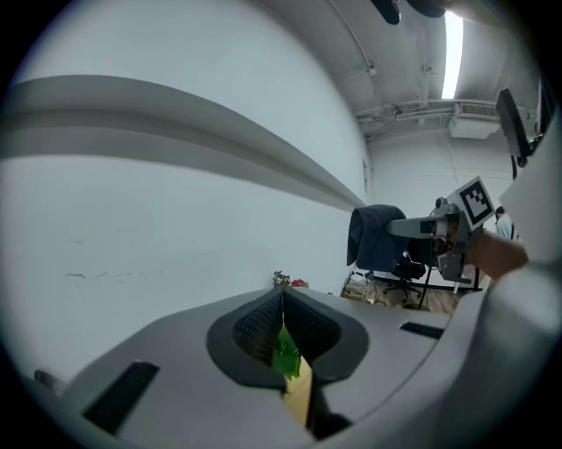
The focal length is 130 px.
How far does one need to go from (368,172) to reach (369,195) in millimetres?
431

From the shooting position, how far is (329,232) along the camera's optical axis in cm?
118.1

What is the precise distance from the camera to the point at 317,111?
68.7cm

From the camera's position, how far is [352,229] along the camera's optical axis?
0.739ft

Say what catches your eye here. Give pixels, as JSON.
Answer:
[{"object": "plant", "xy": [287, 353]}]

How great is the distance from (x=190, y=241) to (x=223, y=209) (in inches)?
6.53

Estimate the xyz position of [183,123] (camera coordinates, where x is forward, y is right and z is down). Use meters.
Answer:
(0.312, -0.319, -0.330)

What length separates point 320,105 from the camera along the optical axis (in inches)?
28.84

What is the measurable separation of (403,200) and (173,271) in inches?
122.44

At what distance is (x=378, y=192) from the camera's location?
2321mm

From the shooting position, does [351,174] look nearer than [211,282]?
No

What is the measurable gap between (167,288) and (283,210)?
24.02 inches

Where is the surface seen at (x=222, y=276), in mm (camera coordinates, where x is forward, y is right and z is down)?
(476, -231, 210)

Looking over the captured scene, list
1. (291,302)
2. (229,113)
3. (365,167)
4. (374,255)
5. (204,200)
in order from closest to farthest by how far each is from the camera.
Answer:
(291,302), (374,255), (229,113), (204,200), (365,167)

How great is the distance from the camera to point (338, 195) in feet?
4.358

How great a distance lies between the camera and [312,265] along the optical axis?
976 millimetres

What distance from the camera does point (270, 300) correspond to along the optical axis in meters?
0.086

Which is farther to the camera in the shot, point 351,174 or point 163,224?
point 351,174
